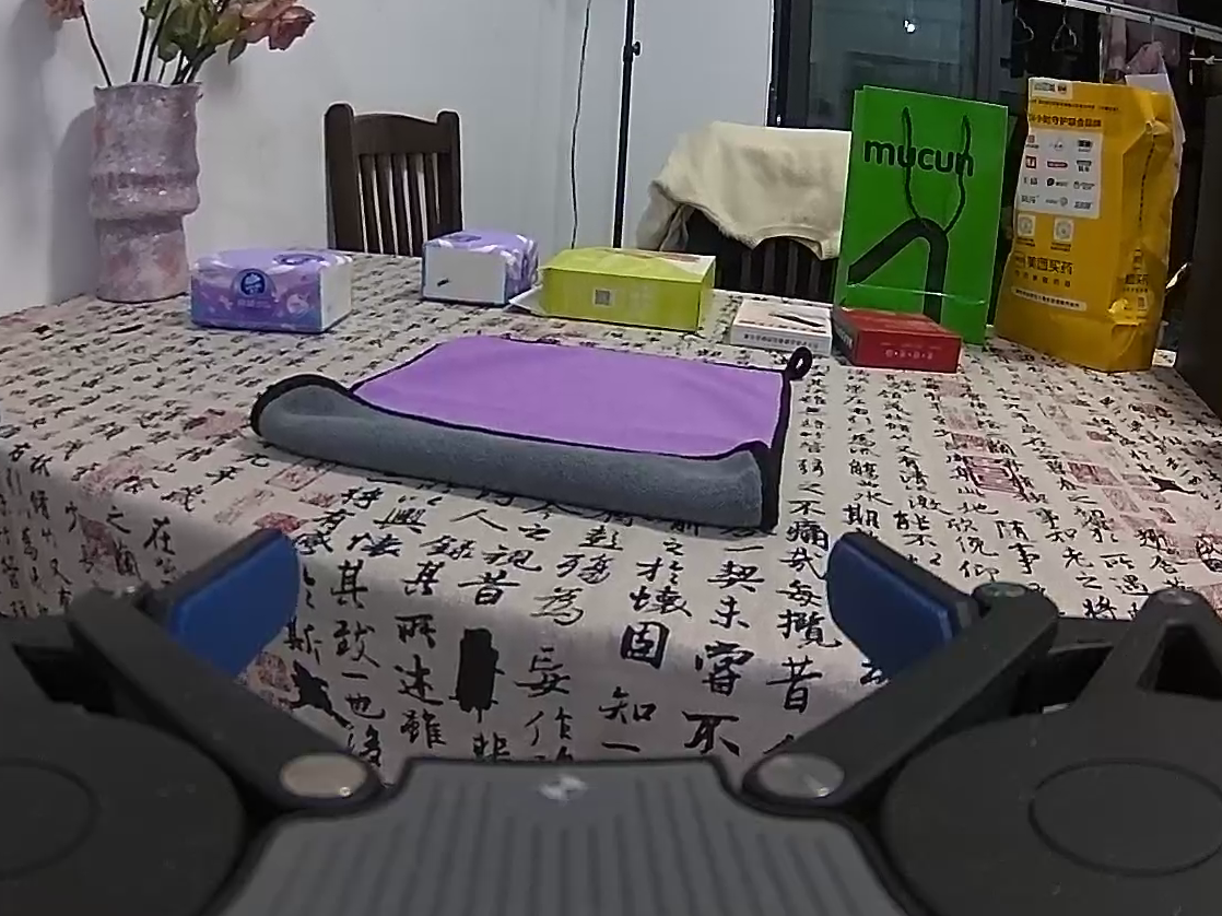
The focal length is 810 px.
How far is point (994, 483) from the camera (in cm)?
45.0
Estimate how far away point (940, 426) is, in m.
0.553
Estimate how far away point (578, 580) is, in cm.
33.9
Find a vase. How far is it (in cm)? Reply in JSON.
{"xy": [147, 127], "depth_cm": 76.6}
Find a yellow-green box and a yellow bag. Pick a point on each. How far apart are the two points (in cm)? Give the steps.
Yellow-green box: at (602, 284), depth: about 81.9 cm
Yellow bag: at (1082, 294), depth: about 75.1 cm
Offset across the image: about 52.2 cm
Depth offset = 81.9 - 75.1 = 6.8 cm
Straight-line distance = sqrt(offset across the image^2 + depth offset^2) = sqrt(52.2^2 + 6.8^2) = 52.6 cm
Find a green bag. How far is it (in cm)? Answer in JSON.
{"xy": [924, 156], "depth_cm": 80.6}
